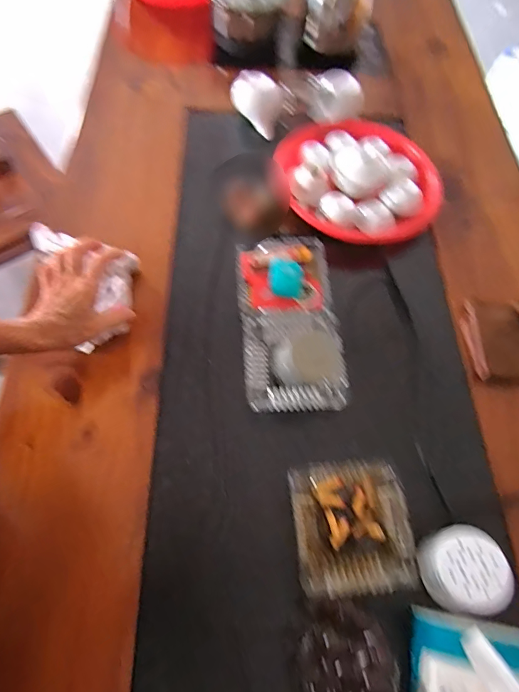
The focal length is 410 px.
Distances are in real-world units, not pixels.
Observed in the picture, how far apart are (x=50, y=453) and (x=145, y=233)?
0.331 meters

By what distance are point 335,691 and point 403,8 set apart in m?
1.318

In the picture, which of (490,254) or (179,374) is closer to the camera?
(179,374)

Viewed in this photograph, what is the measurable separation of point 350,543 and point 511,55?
222.7 centimetres

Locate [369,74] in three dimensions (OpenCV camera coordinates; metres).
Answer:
(0.231, -0.571, 0.858)

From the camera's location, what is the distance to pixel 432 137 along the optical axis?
2.548ft

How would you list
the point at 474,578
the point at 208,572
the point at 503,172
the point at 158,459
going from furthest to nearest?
the point at 503,172, the point at 158,459, the point at 208,572, the point at 474,578

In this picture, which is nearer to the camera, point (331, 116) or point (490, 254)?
point (490, 254)

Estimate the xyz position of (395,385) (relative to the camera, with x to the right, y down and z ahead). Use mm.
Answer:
(181, 53, 541)

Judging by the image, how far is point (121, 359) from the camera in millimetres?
529

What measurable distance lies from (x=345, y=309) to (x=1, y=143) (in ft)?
2.544

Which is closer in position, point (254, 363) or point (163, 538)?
point (163, 538)

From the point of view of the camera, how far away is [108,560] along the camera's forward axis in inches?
16.59

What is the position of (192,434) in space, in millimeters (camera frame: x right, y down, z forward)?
(-80, 105, 488)

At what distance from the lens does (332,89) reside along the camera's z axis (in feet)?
2.282

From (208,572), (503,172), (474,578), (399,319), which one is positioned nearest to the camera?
(474,578)

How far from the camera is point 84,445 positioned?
472 millimetres

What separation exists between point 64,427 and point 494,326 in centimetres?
56.2

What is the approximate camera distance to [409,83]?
0.810m

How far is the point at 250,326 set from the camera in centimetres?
53.8

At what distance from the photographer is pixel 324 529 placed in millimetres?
445

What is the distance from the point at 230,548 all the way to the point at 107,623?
13.4 cm

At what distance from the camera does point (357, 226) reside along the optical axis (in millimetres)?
627
